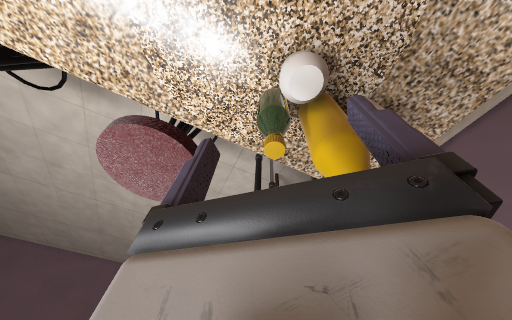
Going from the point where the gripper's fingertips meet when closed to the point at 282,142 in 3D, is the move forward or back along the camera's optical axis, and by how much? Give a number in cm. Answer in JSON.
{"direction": "forward", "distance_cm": 10.9}

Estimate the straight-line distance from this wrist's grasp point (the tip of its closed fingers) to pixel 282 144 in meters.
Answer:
0.110

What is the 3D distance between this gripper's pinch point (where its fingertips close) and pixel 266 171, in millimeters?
1680

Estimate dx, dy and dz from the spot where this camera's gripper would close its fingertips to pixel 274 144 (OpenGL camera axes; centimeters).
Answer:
(1.0, -0.3, -10.8)

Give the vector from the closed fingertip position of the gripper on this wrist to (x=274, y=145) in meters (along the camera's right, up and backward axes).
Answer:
(0.010, -0.004, -0.109)

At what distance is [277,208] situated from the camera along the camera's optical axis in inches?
2.38

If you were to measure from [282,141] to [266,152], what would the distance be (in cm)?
2.8

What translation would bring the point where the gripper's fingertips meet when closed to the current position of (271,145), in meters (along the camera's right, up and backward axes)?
(0.006, -0.004, -0.110)

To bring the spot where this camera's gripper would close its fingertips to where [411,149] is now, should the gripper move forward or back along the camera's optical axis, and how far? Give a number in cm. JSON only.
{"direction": "back", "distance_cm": 7.4}

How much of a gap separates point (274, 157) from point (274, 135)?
0.033m

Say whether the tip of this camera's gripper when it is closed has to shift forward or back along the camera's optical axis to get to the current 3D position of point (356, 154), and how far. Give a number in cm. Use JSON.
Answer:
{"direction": "forward", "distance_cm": 8.7}

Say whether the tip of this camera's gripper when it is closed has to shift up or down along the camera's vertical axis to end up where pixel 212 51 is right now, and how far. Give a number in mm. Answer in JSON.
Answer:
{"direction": "up", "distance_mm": 195}

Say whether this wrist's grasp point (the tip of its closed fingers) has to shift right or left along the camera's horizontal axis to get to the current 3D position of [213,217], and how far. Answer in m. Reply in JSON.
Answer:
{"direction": "left", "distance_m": 0.032}

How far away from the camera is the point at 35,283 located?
111.68 inches

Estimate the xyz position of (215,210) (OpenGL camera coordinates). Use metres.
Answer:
(-0.016, -0.019, -0.069)

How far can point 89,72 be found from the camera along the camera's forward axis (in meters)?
0.405

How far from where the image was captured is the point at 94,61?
0.390m

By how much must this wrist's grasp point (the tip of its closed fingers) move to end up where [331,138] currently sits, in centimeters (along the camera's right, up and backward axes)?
(9.2, 0.6, -10.9)

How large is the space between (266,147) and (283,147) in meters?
0.025

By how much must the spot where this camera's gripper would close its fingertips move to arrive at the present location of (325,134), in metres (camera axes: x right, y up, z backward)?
(0.088, 0.013, -0.121)
